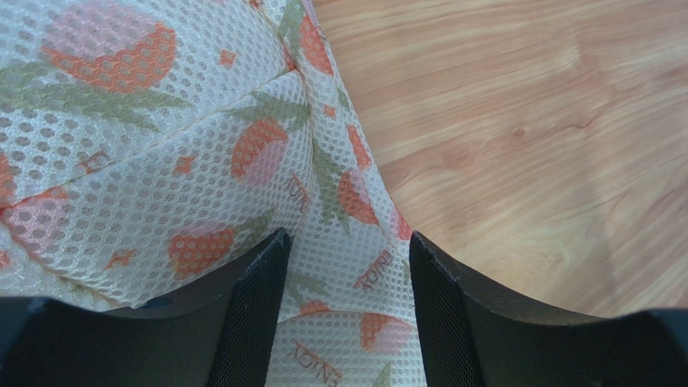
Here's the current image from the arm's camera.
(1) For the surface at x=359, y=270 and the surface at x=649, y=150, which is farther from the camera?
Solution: the surface at x=649, y=150
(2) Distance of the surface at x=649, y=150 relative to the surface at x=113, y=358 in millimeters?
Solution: approx. 345 mm
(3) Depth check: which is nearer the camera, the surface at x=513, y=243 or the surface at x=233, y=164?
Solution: the surface at x=233, y=164
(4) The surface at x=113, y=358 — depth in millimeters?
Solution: approx. 45 mm
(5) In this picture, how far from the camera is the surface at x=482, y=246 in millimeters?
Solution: approx. 203 mm
